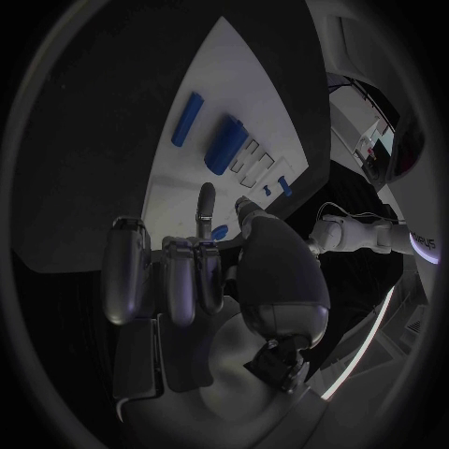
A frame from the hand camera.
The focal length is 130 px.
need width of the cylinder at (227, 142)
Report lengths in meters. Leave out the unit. 0.031
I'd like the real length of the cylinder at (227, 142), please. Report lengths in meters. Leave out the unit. 0.060
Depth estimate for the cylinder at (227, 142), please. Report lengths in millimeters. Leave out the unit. 135
